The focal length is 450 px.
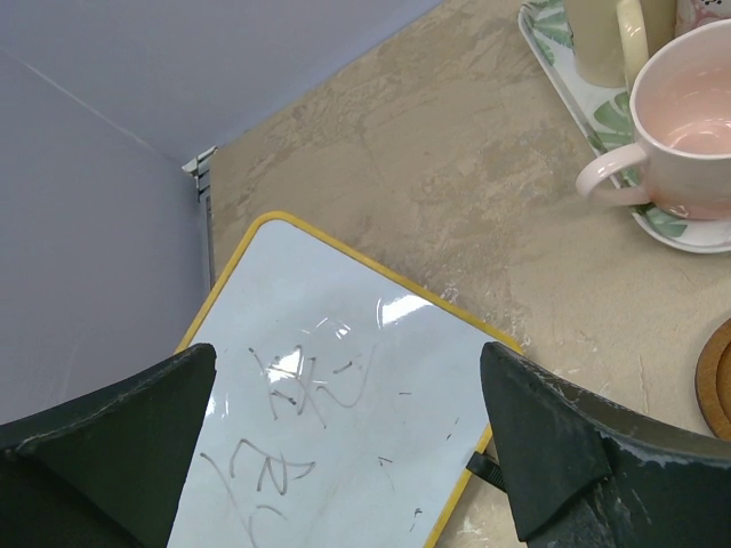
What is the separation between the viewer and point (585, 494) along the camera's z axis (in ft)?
0.254

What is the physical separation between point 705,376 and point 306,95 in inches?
19.80

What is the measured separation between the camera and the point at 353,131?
0.497 m

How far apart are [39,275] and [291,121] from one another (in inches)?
12.67

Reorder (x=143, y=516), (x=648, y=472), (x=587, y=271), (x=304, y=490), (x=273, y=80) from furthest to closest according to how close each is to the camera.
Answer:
(x=273, y=80)
(x=587, y=271)
(x=304, y=490)
(x=143, y=516)
(x=648, y=472)

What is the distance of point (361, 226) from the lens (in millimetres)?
443

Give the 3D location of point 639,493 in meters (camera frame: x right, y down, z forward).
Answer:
(0.038, 0.031, 0.062)

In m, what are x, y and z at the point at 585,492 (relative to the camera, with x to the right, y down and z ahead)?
(0.038, 0.038, 0.077)

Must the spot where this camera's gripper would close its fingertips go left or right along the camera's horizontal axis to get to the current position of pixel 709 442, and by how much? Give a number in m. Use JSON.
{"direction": "right", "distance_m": 0.060}

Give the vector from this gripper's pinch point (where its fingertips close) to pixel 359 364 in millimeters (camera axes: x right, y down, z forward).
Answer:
(0, 33, 149)

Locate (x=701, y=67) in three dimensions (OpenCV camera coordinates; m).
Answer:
(0.202, -0.128, 0.268)

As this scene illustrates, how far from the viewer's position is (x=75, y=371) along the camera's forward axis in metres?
0.387

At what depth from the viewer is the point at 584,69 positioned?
1.189 feet

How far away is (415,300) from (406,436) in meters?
0.090

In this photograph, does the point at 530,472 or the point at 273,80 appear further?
the point at 273,80

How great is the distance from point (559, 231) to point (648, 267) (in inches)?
2.65

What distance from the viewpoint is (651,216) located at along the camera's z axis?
312 mm

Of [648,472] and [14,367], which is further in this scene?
[14,367]

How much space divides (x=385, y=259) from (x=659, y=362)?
0.229 meters

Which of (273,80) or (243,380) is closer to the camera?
(243,380)

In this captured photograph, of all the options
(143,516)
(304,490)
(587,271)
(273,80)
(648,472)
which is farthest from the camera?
(273,80)

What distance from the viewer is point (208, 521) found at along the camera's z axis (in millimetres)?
287

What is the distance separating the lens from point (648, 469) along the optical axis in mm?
60

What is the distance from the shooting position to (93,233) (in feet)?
1.518

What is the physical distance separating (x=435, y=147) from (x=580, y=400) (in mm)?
372

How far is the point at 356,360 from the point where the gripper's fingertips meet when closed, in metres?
0.153

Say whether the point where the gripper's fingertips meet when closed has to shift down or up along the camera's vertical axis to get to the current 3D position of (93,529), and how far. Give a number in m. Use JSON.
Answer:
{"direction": "down", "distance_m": 0.022}
